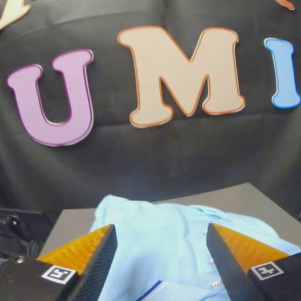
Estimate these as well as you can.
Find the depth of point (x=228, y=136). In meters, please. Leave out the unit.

0.517

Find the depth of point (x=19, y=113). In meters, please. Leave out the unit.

0.478

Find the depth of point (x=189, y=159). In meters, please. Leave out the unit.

0.538

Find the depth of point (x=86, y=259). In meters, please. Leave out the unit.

0.086

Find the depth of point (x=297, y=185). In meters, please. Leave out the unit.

0.625

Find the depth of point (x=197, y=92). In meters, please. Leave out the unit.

0.456

